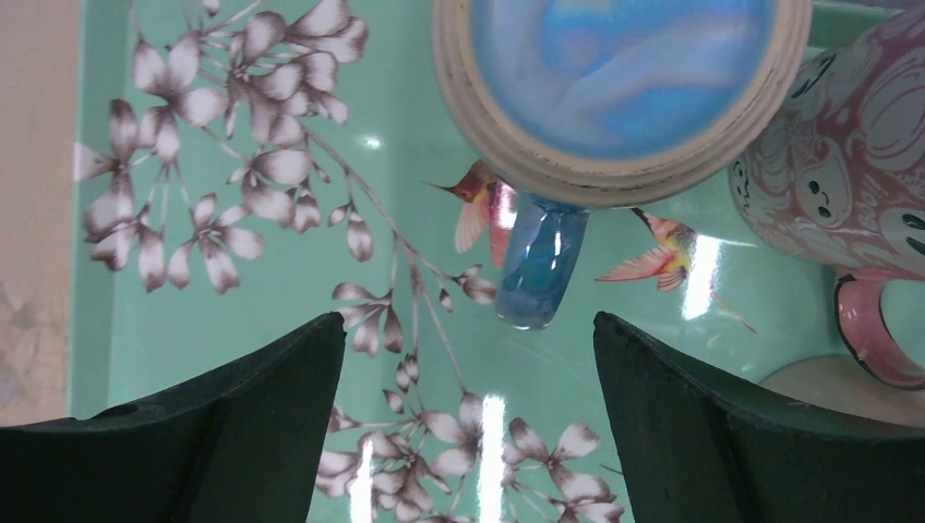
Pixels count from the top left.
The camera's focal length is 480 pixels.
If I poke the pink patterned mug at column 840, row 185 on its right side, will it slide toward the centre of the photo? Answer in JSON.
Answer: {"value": "yes"}
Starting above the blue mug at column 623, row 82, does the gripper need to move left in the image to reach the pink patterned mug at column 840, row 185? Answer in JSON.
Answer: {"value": "no"}
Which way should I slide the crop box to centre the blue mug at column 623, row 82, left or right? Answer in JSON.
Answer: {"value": "right"}
